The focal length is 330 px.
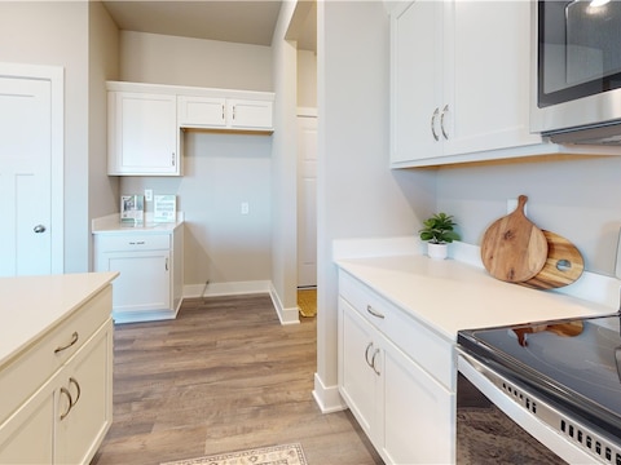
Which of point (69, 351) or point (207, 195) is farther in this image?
point (207, 195)

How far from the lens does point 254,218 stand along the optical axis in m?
3.94

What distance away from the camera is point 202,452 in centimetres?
150

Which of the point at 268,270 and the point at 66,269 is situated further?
the point at 268,270

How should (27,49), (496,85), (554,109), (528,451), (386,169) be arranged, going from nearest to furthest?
(528,451) < (554,109) < (496,85) < (386,169) < (27,49)

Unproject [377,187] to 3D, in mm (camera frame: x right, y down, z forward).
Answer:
(359, -246, 1856)

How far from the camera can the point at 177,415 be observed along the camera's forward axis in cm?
175

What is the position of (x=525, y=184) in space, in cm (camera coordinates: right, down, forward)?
(90, -20, 147)

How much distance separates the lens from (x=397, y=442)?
3.94 ft

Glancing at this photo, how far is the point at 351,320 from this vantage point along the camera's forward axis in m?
1.61

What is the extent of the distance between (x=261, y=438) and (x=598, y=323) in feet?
4.69

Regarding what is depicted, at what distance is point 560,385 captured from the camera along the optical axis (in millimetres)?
654

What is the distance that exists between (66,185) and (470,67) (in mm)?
2905

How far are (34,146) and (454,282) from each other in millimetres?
3153

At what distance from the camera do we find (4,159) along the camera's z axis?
2.48m

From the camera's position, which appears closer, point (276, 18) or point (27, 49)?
point (27, 49)

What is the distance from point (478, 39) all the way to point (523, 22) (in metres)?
0.19

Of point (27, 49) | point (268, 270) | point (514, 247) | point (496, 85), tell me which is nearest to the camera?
point (496, 85)

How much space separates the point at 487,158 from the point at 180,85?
3.39 meters

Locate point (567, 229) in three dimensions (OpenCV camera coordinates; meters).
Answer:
(0.94, -0.01, 1.29)

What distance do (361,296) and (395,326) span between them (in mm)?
295

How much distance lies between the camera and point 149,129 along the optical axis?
3.20 meters

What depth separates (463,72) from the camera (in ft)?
4.32
